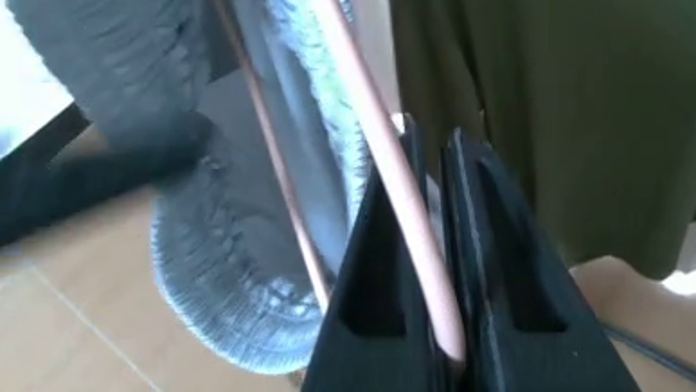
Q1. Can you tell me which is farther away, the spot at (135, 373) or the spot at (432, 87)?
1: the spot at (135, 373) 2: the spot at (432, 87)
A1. 1

